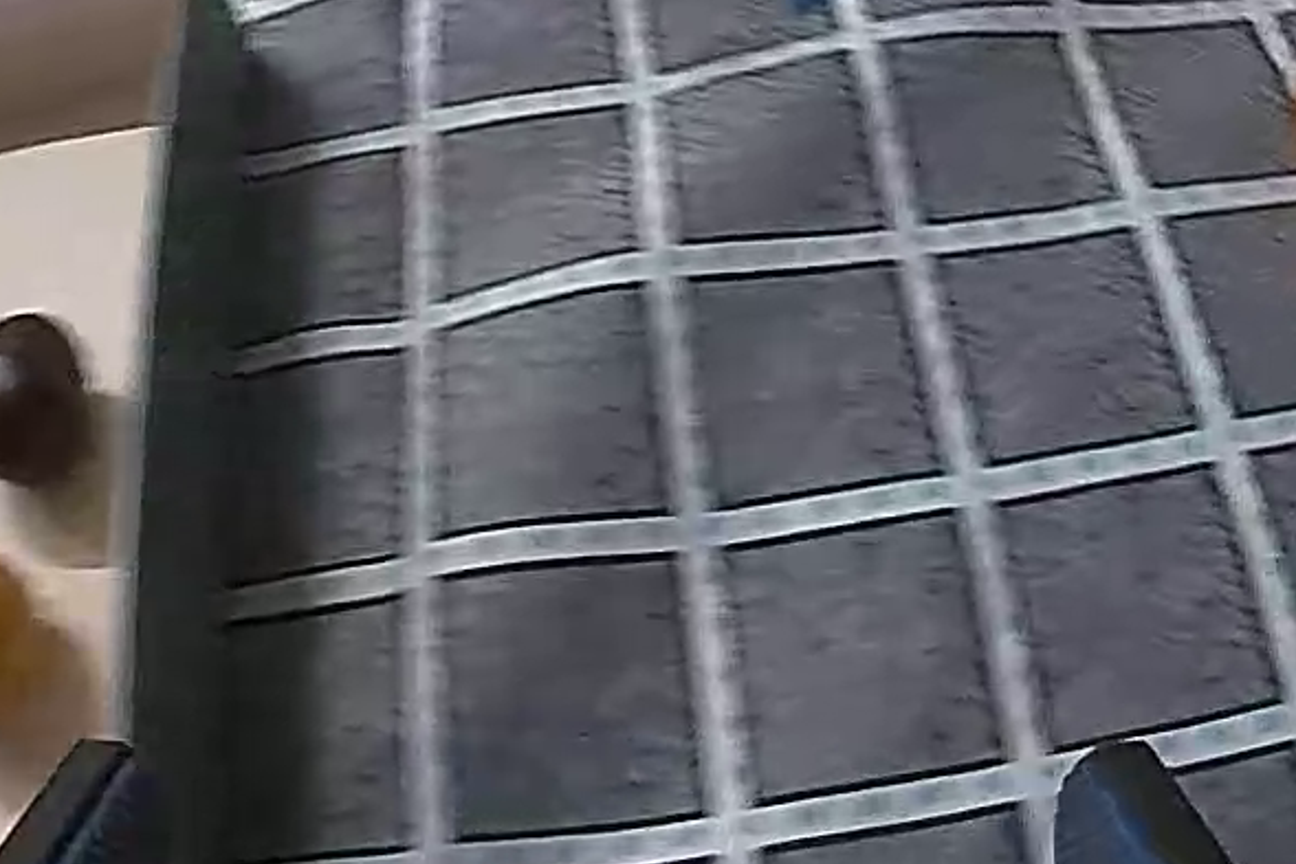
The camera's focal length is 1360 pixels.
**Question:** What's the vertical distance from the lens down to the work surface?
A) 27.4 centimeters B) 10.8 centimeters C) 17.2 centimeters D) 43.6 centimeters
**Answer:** C

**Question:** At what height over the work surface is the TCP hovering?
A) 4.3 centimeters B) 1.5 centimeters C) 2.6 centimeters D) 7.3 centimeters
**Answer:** A

